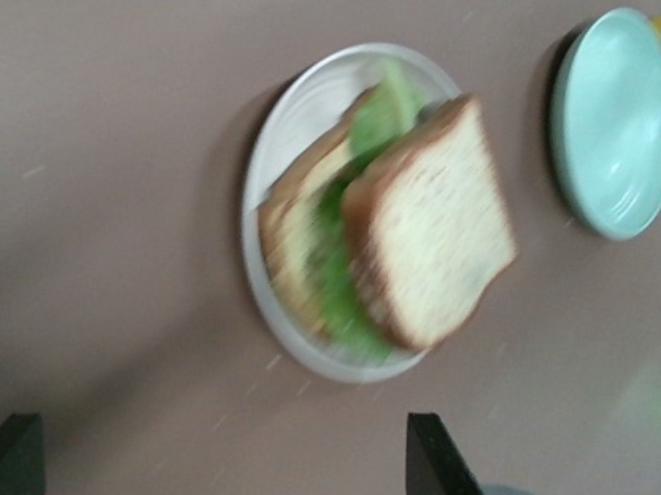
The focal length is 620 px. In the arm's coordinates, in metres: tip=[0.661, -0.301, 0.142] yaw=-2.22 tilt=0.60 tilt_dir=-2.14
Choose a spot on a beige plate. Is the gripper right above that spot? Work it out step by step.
Beige plate: pixel (269, 148)
Spot straight below the gripper: (65, 317)
Error right in the image ≈ 0.112 m
Error up in the image ≈ 0.080 m
Image right, in the arm's axes = (cos(yaw), sin(yaw)) = (cos(-2.22), sin(-2.22)) = (-0.605, -0.797)
Image up, in the arm's axes = (-sin(yaw), cos(yaw)) = (0.797, -0.605)
Move = error right × image right + error up × image up = 0.112 × (-0.605, -0.797) + 0.080 × (0.797, -0.605) = (-0.004, -0.138) m
New position = tip + move = (0.661, -0.301) + (-0.004, -0.138) = (0.657, -0.439) m
Length of the move = √((-0.004)² + (-0.138)²) = 0.138 m
Lined up (within 0.02 m)? 0.138 ≥ 0.02, so no
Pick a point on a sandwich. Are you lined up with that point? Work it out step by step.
Sandwich: pixel (426, 227)
Spot straight below the gripper: (65, 317)
Error right in the image ≈ 0.170 m
Error up in the image ≈ 0.035 m
Image right, in the arm's axes = (cos(yaw), sin(yaw)) = (cos(-2.22), sin(-2.22)) = (-0.605, -0.797)
Image up, in the arm's axes = (-sin(yaw), cos(yaw)) = (0.797, -0.605)
Move = error right × image right + error up × image up = 0.170 × (-0.605, -0.797) + 0.035 × (0.797, -0.605) = (-0.075, -0.157) m
New position = tip + move = (0.661, -0.301) + (-0.075, -0.157) = (0.586, -0.458) m
Length of the move = √((-0.075)² + (-0.157)²) = 0.174 m
Lined up (within 0.02 m)? 0.174 ≥ 0.02, so no
